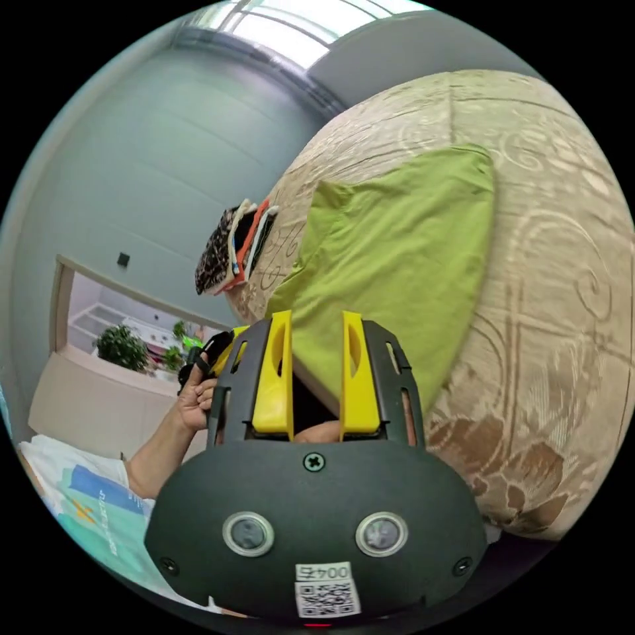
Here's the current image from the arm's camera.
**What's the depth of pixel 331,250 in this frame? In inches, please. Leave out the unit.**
13.3

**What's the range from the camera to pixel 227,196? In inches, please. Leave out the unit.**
53.5

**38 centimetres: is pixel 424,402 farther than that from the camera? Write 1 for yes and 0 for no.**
0

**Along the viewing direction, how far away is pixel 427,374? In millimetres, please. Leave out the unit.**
163

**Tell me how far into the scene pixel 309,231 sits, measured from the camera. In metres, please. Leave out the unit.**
0.348

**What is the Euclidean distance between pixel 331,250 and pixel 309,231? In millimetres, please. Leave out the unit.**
62

